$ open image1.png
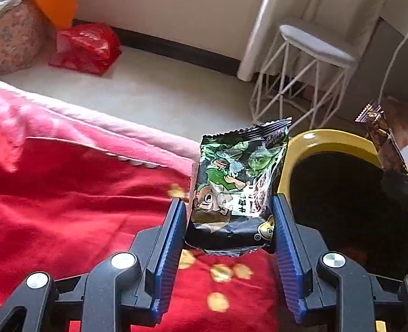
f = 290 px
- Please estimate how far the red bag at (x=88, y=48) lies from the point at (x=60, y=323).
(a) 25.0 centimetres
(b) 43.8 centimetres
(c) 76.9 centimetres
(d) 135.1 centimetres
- (d) 135.1 centimetres
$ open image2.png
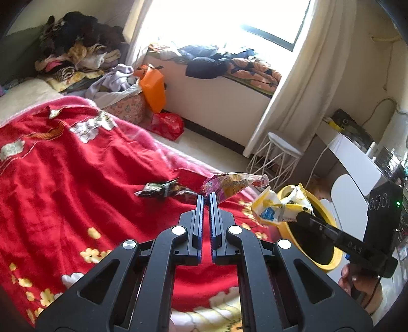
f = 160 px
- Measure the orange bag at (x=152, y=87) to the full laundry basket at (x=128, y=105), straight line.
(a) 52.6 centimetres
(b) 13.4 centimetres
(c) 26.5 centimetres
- (c) 26.5 centimetres
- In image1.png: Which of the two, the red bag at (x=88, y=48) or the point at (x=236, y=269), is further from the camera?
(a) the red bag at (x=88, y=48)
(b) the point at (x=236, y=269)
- (a) the red bag at (x=88, y=48)
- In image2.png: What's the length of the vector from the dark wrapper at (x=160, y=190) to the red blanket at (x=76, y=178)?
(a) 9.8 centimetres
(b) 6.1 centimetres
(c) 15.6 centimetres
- (c) 15.6 centimetres
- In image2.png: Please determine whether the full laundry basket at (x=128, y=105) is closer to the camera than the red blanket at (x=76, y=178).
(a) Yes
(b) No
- (b) No
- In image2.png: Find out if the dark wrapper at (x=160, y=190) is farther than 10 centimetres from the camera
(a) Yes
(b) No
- (a) Yes
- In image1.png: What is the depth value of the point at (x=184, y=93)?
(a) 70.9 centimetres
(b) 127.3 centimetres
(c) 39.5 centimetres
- (b) 127.3 centimetres
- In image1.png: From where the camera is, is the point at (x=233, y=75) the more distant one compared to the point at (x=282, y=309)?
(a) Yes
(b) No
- (a) Yes
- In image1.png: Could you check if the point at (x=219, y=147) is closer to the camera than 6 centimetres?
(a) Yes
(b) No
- (b) No
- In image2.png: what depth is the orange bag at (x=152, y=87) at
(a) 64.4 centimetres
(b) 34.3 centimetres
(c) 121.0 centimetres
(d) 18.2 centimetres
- (c) 121.0 centimetres
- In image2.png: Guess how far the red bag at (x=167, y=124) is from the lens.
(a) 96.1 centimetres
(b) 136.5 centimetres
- (b) 136.5 centimetres
